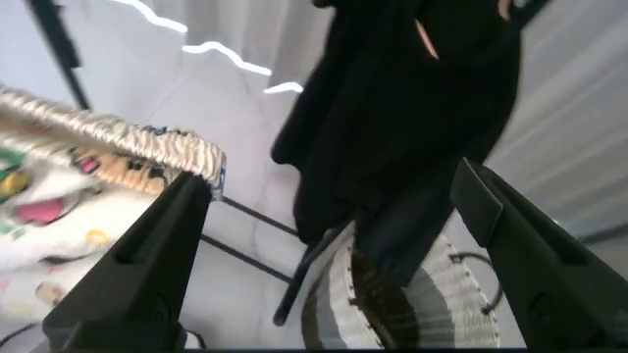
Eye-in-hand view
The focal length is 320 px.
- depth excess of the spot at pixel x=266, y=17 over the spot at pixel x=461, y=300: 48.3 centimeters
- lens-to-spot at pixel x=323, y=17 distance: 119.6 centimeters
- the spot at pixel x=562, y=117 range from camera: 116.7 centimeters
